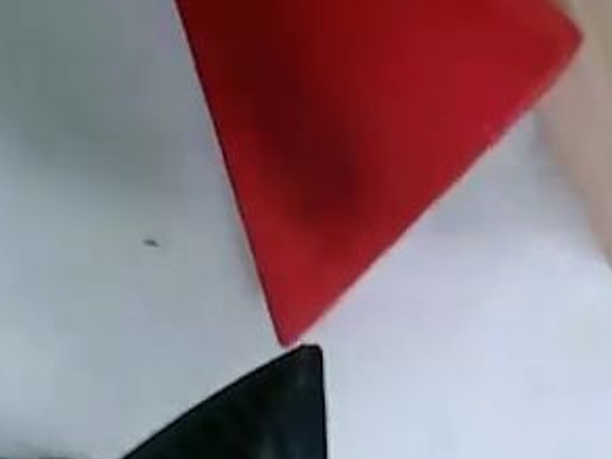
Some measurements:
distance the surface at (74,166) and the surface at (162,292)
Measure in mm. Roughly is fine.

Straight-line distance, the surface at (74,166) to the surface at (162,292): 26 millimeters.

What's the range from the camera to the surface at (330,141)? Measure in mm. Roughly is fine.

The surface at (330,141) sits 135 millimeters from the camera.

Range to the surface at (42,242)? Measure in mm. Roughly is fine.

The camera is separated from the surface at (42,242) by 155 millimeters.

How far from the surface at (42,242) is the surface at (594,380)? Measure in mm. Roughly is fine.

Straight-line distance, the surface at (594,380) to the surface at (42,242): 94 millimeters.

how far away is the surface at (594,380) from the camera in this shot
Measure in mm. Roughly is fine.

Measured from the camera, the surface at (594,380) is 158 millimeters away.

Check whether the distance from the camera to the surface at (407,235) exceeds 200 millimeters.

No

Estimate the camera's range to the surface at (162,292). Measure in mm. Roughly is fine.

The estimated depth of the surface at (162,292) from the camera is 159 millimeters.

